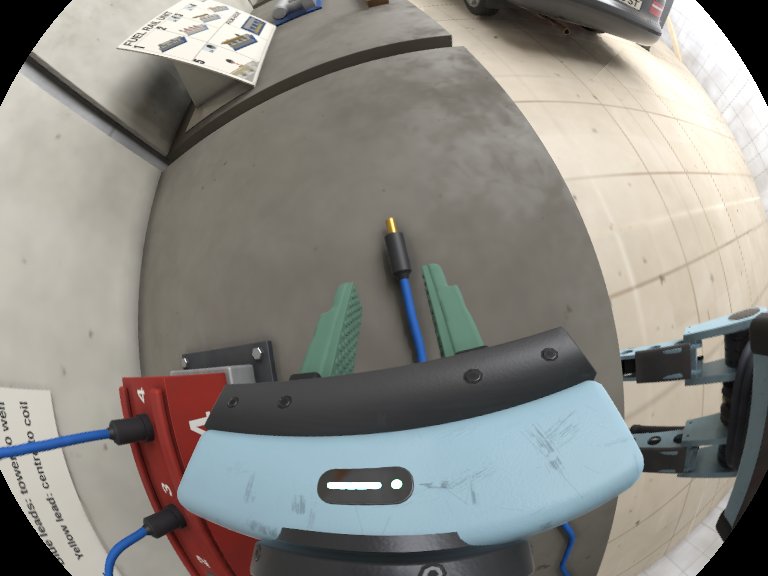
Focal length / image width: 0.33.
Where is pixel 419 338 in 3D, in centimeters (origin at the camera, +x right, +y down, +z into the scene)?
(2.6, 3.8, 18.7)

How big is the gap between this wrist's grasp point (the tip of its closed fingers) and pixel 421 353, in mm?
64

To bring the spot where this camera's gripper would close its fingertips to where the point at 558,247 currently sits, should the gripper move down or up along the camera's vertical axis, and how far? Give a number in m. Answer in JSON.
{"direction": "up", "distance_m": 0.035}

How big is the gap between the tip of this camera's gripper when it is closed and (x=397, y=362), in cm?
7.3

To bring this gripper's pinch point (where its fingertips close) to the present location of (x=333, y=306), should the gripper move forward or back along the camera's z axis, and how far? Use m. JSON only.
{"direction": "back", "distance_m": 0.022}

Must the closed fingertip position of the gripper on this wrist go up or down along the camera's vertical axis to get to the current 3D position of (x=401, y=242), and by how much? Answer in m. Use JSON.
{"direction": "up", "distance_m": 0.036}

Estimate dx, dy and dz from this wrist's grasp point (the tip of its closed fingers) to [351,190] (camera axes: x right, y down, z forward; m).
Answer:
(-0.036, -0.094, 0.081)

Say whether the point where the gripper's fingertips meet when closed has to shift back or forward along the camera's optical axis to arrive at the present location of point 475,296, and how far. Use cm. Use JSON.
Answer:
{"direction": "forward", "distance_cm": 4.1}

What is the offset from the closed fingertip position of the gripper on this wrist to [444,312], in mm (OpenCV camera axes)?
(20, 10, -52)

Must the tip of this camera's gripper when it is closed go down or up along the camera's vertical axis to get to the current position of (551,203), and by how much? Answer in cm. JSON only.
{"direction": "up", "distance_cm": 7.8}

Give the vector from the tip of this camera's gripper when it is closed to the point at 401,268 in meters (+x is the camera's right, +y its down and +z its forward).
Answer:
(0.009, -0.015, 0.040)

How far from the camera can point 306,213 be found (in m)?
0.239

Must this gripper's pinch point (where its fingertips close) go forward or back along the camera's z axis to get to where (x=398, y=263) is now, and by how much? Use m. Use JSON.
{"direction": "forward", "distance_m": 0.041}

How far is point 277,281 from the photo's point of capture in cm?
23.1

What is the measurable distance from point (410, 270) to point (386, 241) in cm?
3.1

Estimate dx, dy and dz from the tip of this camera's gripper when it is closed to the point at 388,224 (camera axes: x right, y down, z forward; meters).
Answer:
(0.000, -0.052, 0.054)

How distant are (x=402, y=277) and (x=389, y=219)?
2.01 inches

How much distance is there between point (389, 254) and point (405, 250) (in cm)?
1.3

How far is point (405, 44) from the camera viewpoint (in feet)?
0.951

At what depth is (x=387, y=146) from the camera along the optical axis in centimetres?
23.7
